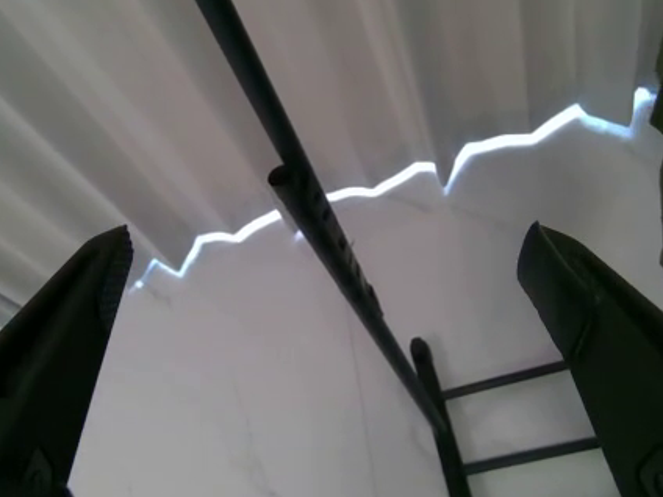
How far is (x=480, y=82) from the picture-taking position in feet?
3.915

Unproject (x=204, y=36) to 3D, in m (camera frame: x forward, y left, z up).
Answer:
(0.988, 0.252, 0.419)

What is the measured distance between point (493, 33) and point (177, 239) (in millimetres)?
943

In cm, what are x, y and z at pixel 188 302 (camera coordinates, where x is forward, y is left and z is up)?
(137.4, 39.5, -15.0)

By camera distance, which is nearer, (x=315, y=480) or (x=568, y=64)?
(x=315, y=480)

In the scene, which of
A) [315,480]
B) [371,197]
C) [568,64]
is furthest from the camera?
[371,197]

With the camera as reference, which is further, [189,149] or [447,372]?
[189,149]

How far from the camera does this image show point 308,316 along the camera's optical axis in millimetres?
1229

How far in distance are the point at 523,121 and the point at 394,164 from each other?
0.321 metres

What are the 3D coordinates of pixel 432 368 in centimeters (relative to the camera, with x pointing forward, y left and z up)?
(104.4, -20.0, -24.2)

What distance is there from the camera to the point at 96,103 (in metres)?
1.070

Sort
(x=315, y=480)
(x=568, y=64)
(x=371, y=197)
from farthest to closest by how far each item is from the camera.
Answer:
(x=371, y=197) > (x=568, y=64) > (x=315, y=480)

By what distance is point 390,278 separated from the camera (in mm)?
1220

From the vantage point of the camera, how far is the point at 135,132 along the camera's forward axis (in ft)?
3.739

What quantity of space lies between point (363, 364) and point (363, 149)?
53.8 cm

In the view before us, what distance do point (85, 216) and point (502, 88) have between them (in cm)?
107.6

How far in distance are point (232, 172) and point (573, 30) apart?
81.8cm

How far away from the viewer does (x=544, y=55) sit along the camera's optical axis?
115.3 cm

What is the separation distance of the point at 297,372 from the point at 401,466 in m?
0.305

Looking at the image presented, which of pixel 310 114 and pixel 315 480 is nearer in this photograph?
pixel 315 480

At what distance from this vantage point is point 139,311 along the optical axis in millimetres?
1408

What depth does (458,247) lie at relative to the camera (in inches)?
47.50

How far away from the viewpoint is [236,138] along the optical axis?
117.7 centimetres
